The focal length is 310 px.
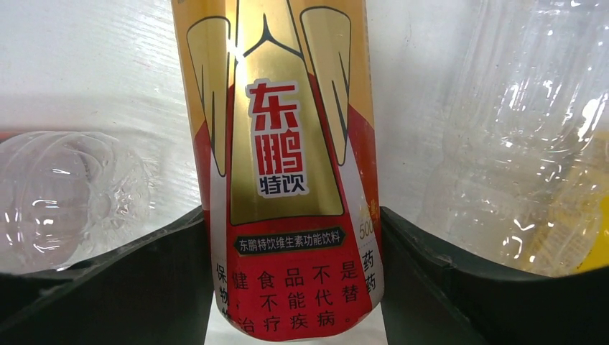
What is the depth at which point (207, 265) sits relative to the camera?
117 mm

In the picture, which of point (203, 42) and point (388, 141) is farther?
point (388, 141)

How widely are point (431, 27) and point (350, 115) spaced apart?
3.40 inches

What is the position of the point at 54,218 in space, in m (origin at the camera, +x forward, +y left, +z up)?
(0.109, 0.088, -0.017)

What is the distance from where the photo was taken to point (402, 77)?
0.151 meters

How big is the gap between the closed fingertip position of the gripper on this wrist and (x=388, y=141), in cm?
5.9

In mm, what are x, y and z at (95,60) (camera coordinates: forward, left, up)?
(147, 99, 53)

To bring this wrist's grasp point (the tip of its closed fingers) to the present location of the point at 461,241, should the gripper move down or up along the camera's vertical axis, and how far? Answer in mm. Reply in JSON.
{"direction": "down", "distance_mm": 22}

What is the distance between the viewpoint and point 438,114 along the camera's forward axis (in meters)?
0.157

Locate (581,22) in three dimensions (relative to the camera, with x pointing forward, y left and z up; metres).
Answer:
(0.146, -0.133, 0.071)

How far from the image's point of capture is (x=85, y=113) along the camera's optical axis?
153 millimetres

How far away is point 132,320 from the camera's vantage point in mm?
68

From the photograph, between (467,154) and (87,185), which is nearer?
(87,185)

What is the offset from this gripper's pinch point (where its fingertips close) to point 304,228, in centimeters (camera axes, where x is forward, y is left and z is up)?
(-5.5, -0.3, 0.1)

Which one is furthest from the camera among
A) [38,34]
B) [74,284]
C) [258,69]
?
[38,34]

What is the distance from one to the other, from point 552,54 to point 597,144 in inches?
2.06

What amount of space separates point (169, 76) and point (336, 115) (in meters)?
0.099

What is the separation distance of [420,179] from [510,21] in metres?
0.086

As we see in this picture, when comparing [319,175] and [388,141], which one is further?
[388,141]

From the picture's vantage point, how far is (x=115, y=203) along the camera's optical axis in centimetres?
14.2

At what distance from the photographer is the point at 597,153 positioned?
0.155m

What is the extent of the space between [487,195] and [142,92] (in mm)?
188

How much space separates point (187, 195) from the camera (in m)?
0.166

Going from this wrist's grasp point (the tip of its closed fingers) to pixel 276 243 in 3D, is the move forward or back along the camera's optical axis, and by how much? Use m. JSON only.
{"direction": "back", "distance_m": 0.055}

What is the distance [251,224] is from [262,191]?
0.011 m

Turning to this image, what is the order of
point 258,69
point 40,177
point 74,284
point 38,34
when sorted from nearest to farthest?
point 74,284 < point 258,69 < point 40,177 < point 38,34

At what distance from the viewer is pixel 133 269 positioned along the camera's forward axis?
0.070 metres
